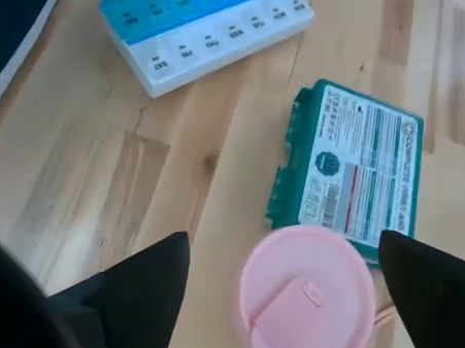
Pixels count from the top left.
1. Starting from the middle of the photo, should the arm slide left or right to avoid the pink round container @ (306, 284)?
Left
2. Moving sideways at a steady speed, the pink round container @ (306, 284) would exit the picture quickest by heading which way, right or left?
Right
